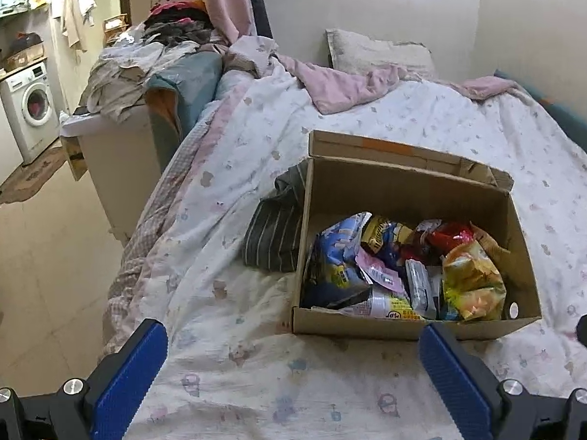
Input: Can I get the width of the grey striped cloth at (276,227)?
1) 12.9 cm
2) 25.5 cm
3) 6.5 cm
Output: 3) 6.5 cm
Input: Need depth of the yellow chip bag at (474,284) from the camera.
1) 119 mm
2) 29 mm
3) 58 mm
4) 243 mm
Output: 4) 243 mm
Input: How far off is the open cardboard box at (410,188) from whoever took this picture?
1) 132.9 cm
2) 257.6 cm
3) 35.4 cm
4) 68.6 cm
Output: 3) 35.4 cm
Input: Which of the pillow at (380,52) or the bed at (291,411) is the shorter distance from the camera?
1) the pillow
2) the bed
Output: 2) the bed
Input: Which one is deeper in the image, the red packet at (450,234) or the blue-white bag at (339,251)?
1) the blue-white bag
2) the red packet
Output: 2) the red packet
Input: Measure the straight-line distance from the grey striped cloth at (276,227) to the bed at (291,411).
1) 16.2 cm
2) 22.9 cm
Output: 2) 22.9 cm
